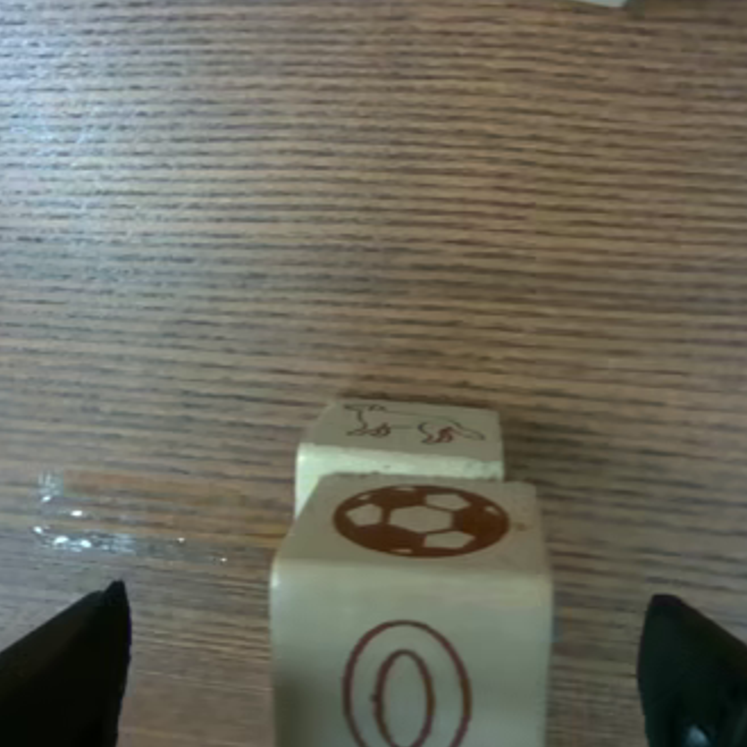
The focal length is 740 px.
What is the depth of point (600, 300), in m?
0.13
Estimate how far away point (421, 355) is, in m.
0.13
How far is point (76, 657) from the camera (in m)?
0.08
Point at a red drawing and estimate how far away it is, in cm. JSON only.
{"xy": [403, 641], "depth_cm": 8.2}
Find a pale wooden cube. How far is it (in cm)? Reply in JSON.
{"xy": [414, 575], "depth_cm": 8.3}
